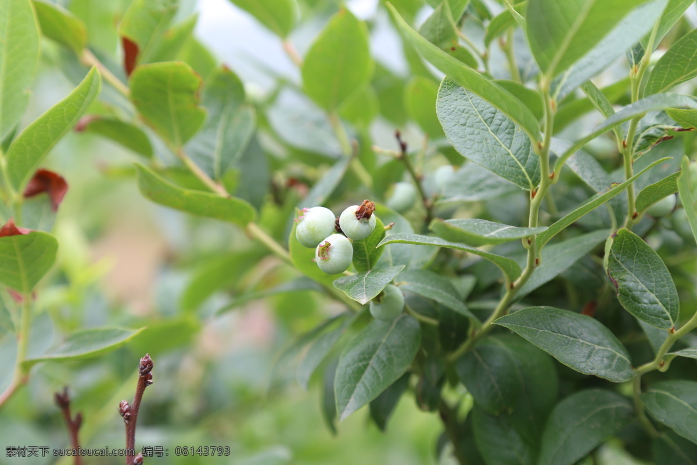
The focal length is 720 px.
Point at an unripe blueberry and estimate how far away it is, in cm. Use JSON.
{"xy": [314, 226], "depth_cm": 20.1}
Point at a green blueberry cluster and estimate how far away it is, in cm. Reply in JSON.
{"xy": [334, 233], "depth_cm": 20.5}
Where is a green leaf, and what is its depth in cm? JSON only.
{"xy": [574, 340], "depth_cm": 20.5}
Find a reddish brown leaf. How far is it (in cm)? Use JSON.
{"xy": [47, 187], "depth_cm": 28.8}
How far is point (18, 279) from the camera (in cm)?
25.8
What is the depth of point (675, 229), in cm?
26.7
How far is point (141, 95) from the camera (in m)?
0.280
